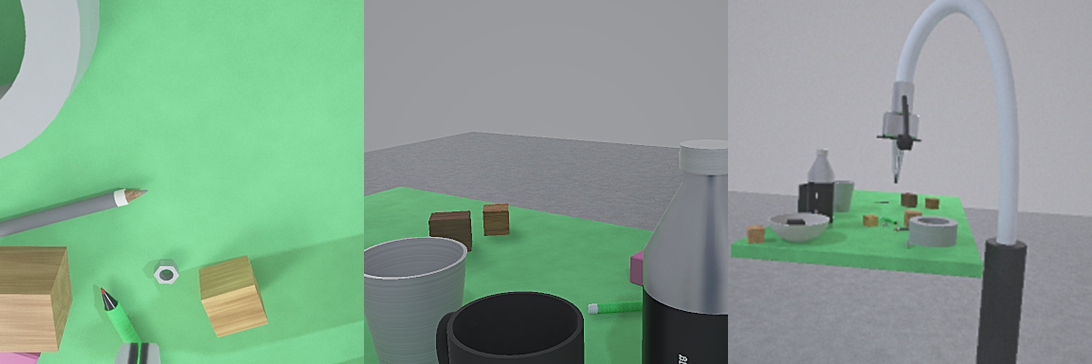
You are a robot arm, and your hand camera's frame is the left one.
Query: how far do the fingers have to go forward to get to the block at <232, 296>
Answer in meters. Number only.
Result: 0.102
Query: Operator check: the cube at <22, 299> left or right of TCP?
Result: left
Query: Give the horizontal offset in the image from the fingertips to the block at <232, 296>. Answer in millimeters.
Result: right by 37
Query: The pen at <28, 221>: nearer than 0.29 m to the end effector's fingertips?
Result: yes
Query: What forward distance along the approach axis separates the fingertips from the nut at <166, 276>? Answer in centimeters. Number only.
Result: 12.5
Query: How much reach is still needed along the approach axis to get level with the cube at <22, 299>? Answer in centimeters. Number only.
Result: 8.5
